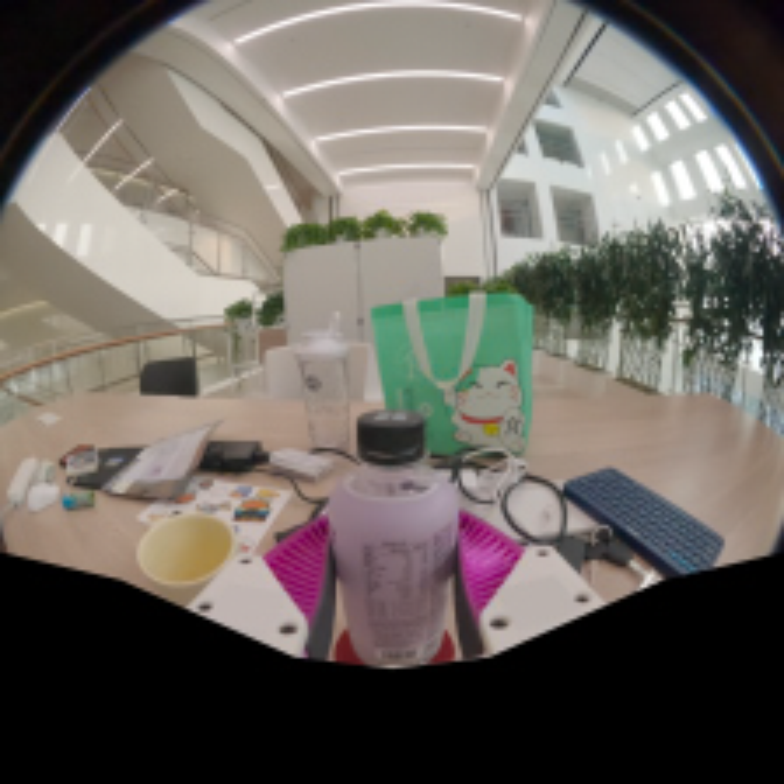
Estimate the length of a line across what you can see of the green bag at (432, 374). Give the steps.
Physical size ≈ 24.8 cm
Edge pixels: (379, 374), (530, 374)
Size in the image = 530 − 379 = 151 px
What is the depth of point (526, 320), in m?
0.477
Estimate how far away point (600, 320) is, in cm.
278.6
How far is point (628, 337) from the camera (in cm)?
237.9
